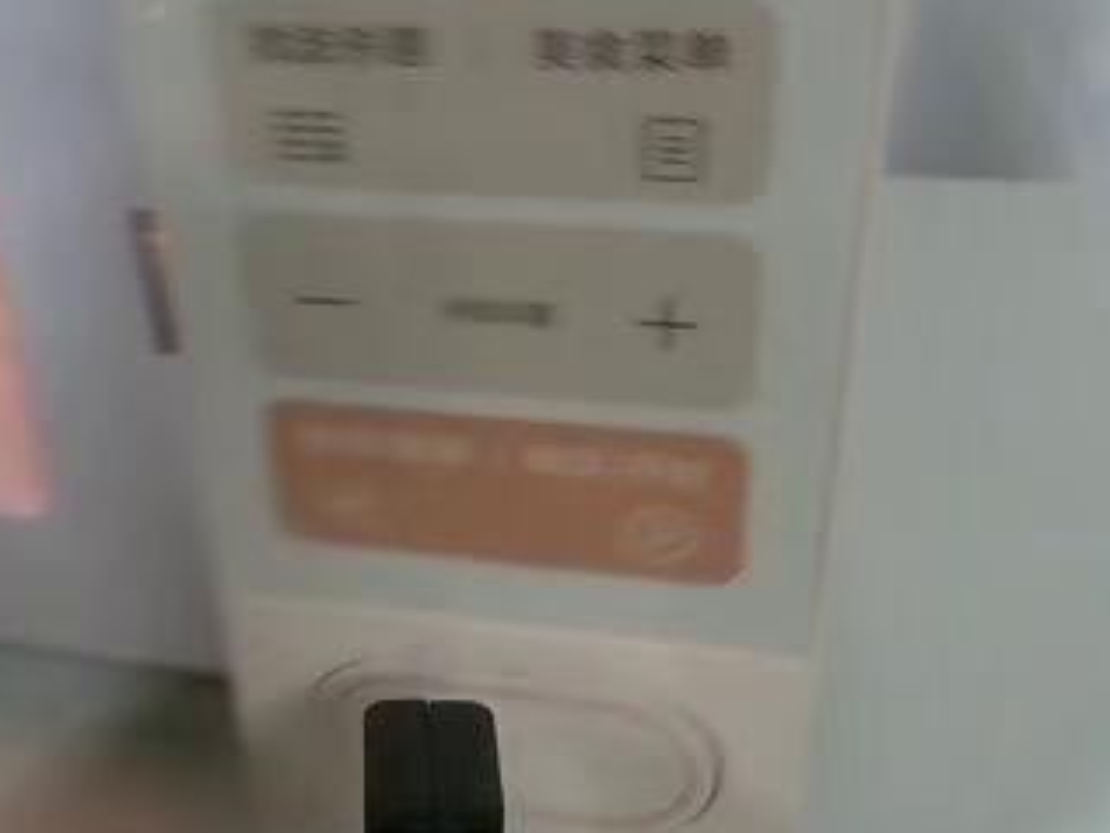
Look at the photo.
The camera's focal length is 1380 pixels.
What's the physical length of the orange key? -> 2 inches
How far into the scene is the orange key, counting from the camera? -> 7 inches
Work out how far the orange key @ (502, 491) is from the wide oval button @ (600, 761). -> 2 inches
